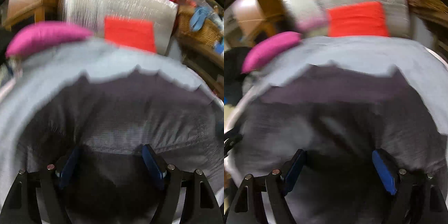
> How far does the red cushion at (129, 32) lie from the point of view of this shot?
around 58.8 centimetres
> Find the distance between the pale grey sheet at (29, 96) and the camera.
around 23.4 centimetres
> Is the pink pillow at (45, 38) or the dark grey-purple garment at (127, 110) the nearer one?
the dark grey-purple garment
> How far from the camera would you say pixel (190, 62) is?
around 77.5 centimetres
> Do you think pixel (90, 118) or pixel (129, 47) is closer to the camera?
pixel (90, 118)
